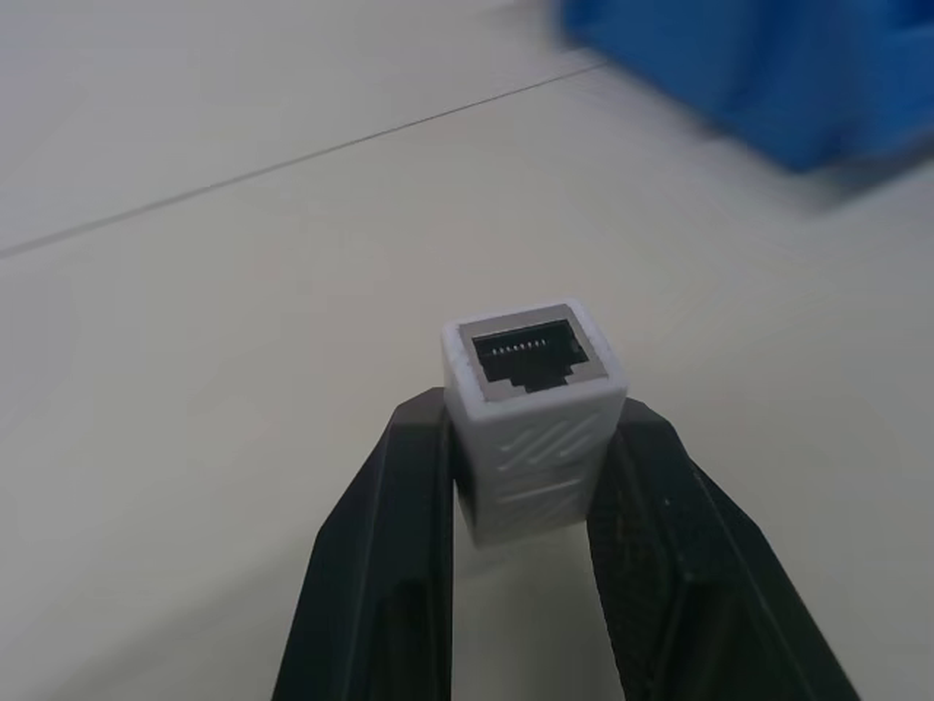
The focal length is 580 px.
Query: The white coupler at (536, 408): how wide in centimeters? Just the number.
Result: 2.1
